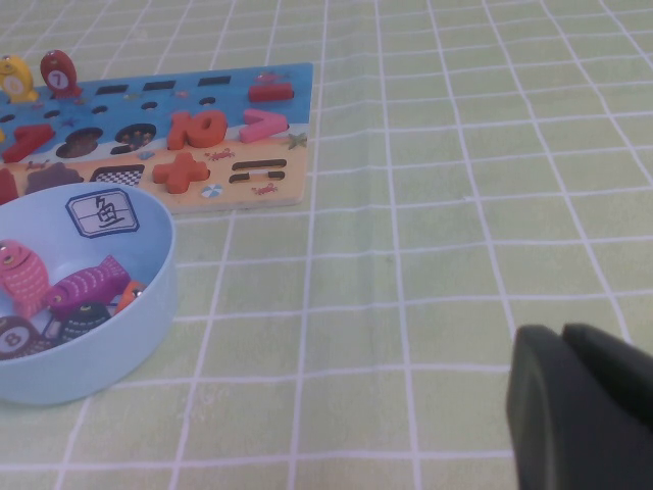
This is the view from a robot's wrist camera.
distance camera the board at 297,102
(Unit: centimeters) Looks like 46.1 centimeters.
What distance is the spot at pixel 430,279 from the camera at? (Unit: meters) It's about 0.311 meters away.
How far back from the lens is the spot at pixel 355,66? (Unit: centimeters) Estimated at 49.8 centimeters.
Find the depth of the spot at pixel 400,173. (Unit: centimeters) The camera is 38.3 centimeters from the spot at pixel 400,173.
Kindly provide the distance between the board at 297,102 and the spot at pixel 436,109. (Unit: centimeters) Looks like 10.2 centimeters.
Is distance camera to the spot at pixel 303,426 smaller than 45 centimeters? yes
